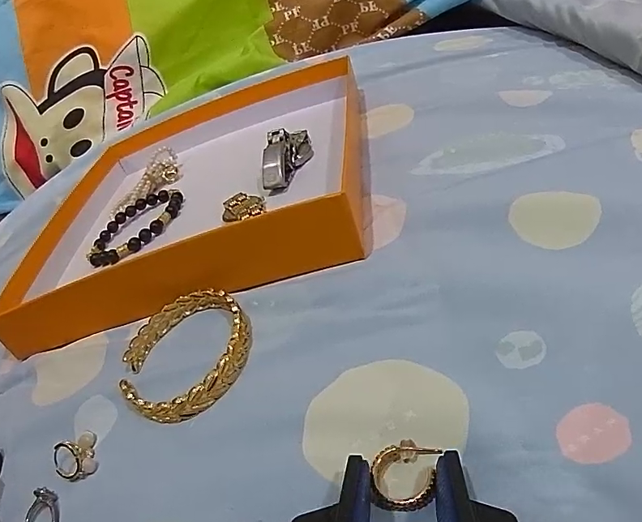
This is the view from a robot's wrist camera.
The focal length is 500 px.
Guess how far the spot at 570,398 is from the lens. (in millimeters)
The spot at 570,398 sits about 121 mm away.
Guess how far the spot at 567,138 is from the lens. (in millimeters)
The spot at 567,138 sits about 223 mm away.
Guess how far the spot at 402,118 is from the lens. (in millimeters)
The spot at 402,118 sits about 297 mm away.
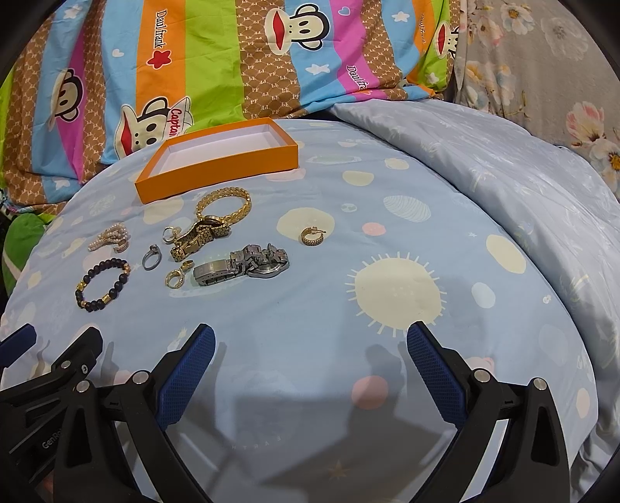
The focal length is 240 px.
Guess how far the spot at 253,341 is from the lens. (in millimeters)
The spot at 253,341 sits about 131 mm away.
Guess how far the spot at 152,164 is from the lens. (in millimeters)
The spot at 152,164 sits about 284 mm away.
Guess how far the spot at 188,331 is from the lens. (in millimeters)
The spot at 188,331 sits about 132 mm away.
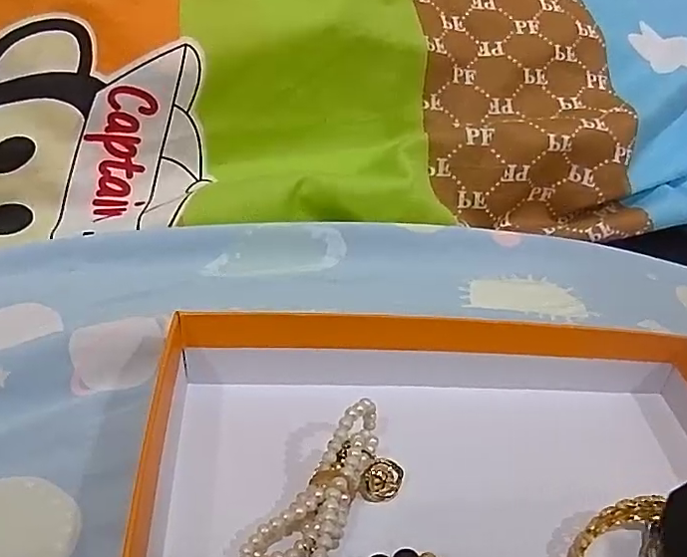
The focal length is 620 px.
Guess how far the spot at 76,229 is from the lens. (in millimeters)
The spot at 76,229 sits about 305 mm away.
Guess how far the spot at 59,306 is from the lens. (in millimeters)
The spot at 59,306 sits about 242 mm away.
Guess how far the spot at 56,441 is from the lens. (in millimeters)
The spot at 56,441 sits about 183 mm away.
